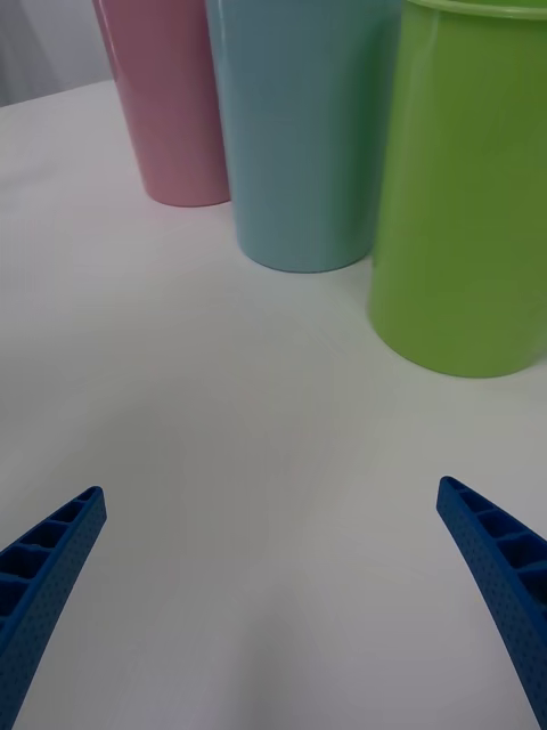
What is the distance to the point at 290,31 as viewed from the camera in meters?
0.29

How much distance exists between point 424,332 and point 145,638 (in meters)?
0.26

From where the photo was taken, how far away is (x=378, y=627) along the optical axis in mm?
224

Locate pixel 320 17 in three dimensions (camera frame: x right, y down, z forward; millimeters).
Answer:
(33, -224, 283)

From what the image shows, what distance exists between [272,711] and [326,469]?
130 mm

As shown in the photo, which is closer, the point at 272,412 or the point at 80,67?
the point at 272,412

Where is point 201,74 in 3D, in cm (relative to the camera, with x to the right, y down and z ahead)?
(-6.5, -28.5, 43.0)

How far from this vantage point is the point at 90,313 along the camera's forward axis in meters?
0.40

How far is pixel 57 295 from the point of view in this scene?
1.389ft

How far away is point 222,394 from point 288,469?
0.08 m

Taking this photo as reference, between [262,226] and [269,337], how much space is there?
112 mm

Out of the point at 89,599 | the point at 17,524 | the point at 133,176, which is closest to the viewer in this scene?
the point at 89,599

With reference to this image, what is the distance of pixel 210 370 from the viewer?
0.35 metres

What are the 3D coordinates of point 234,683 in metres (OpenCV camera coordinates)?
(-0.016, 0.149, 0.210)

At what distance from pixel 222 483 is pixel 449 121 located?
240 mm

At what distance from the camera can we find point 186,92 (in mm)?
437

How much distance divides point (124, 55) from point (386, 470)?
17.57 inches

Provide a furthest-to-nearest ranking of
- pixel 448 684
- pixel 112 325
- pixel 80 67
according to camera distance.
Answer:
pixel 80 67 → pixel 112 325 → pixel 448 684

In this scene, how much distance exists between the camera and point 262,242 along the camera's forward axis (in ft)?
1.40

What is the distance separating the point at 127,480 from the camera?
0.940 ft

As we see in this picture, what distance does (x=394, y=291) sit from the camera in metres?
0.33

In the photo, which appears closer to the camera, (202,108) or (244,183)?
(244,183)

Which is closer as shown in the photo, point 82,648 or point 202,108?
point 82,648
